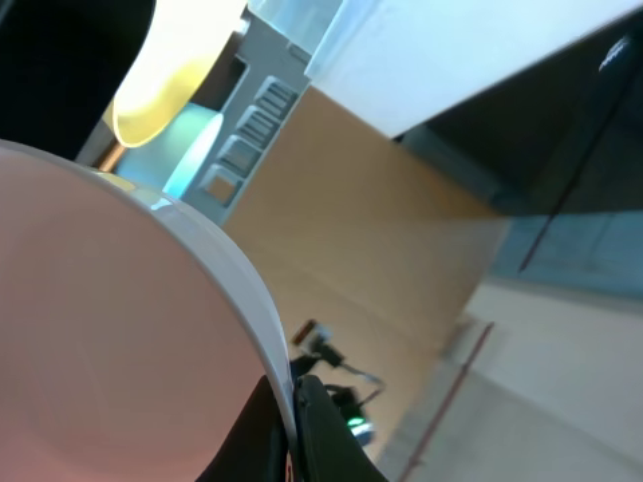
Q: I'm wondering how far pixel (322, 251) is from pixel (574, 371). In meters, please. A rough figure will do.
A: roughly 0.80 meters
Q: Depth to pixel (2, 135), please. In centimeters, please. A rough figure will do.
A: roughly 15 centimeters
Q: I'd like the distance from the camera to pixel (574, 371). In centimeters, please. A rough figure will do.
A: roughly 130 centimeters
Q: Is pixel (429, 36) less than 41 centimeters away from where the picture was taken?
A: no
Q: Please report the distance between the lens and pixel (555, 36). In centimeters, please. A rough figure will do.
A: roughly 58 centimeters
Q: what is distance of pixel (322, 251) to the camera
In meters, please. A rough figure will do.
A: roughly 1.21 meters
